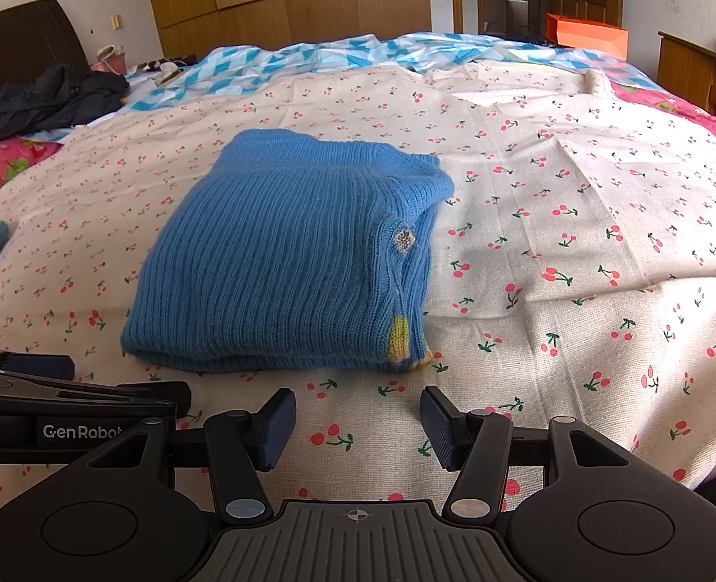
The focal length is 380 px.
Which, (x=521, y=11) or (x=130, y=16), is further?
(x=521, y=11)

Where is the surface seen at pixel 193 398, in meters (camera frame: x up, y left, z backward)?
(-0.056, 0.086, -0.183)

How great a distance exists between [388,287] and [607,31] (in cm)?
128.0

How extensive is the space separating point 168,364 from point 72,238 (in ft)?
0.869

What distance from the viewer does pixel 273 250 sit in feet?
0.626

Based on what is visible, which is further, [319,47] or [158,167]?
[319,47]

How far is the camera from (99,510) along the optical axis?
4.7 cm

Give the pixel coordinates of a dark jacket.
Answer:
(50,98)

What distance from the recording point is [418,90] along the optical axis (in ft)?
1.456

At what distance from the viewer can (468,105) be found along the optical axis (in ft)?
1.284

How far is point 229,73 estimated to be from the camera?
0.850m

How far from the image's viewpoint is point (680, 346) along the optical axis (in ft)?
0.498

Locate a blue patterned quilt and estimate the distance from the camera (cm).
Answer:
(338, 59), 69.8 cm

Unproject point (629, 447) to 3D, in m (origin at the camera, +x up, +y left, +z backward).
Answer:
(-0.067, -0.119, -0.126)

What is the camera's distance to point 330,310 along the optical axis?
0.162 metres

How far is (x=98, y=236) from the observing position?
0.322m

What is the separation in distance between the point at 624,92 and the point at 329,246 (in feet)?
2.385

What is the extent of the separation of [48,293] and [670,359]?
1.482 ft

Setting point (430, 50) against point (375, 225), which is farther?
point (430, 50)

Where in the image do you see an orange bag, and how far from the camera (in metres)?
(589, 31), 0.819 metres
